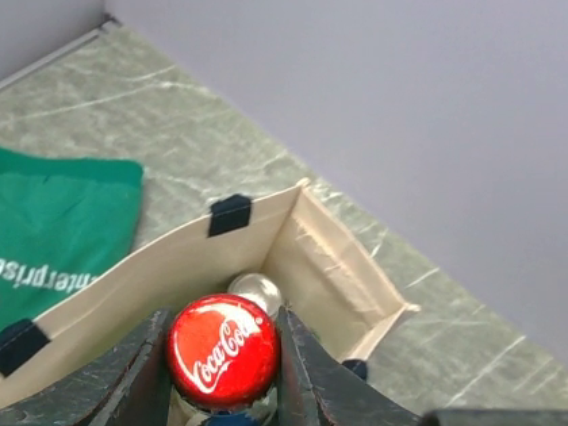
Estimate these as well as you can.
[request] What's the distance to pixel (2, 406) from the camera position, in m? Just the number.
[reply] 0.339
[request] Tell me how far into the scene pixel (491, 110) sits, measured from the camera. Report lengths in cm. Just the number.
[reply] 61.8
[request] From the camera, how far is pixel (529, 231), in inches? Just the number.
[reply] 26.5
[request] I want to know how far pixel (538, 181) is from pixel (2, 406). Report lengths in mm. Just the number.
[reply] 588
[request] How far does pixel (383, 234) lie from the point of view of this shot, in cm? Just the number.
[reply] 79.0
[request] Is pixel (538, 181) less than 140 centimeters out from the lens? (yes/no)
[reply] yes
